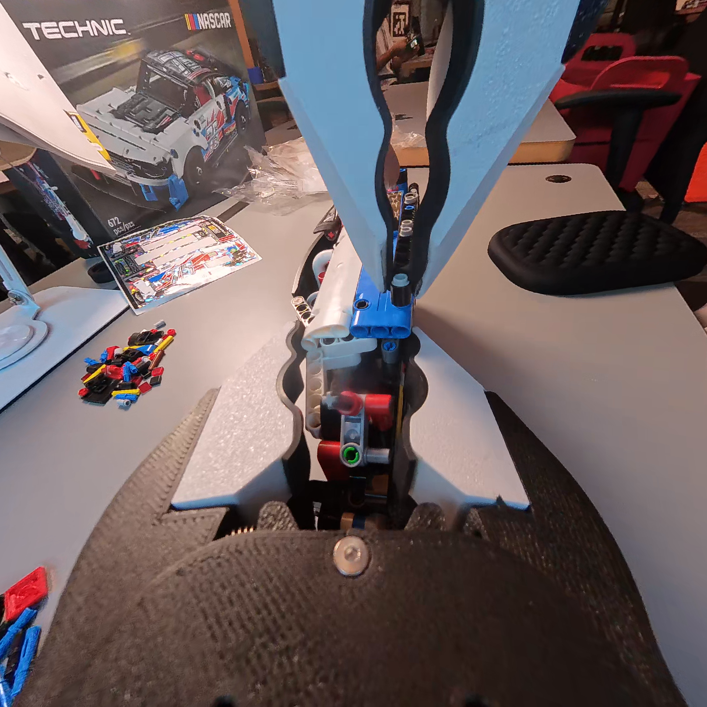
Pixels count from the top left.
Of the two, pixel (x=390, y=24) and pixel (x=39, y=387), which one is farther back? pixel (x=390, y=24)
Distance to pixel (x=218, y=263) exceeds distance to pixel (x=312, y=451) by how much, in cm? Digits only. 18.7
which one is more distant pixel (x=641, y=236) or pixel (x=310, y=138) pixel (x=641, y=236)
